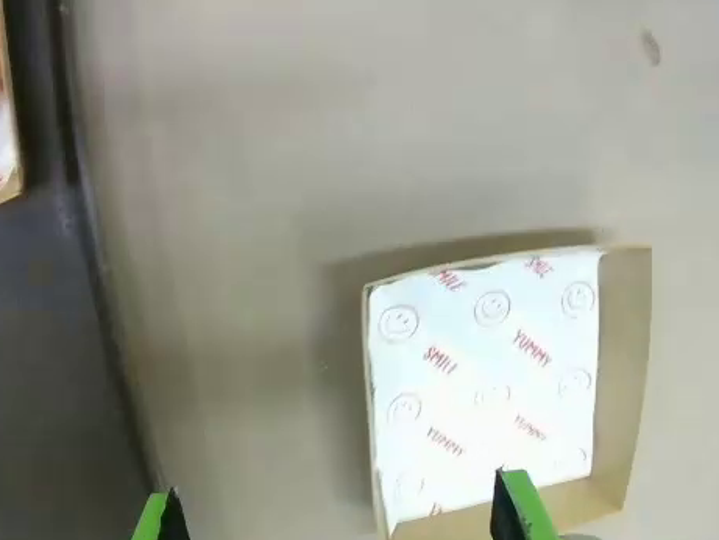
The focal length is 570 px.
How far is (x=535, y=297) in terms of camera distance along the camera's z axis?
0.255 meters

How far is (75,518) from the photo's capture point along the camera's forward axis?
0.240 meters

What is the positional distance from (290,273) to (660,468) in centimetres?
25.2

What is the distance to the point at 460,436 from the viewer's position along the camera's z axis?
26.5 cm

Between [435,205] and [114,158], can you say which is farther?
[435,205]

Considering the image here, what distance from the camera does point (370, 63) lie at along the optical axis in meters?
0.221

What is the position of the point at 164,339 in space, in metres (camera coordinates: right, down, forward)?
(-0.084, 0.029, 0.232)

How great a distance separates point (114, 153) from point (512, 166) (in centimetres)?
16.8

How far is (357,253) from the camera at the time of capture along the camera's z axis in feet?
0.779

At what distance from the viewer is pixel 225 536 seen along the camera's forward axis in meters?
0.258

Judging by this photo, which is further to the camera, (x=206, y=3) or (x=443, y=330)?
(x=443, y=330)

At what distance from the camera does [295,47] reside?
215mm

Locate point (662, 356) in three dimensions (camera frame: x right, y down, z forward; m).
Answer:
(0.167, 0.044, 0.278)

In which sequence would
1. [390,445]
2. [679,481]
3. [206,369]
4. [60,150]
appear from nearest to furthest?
1. [60,150]
2. [206,369]
3. [390,445]
4. [679,481]

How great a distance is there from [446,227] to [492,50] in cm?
8.0

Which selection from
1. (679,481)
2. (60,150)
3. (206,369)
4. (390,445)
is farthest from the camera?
(679,481)

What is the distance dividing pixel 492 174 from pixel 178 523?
0.610ft

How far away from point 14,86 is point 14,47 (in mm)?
17

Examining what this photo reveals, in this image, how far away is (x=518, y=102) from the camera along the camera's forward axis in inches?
9.22

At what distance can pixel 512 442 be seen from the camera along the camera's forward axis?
0.272 metres

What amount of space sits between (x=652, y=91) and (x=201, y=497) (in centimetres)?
29.6

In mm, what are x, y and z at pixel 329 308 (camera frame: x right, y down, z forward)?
(-13, 16, 241)
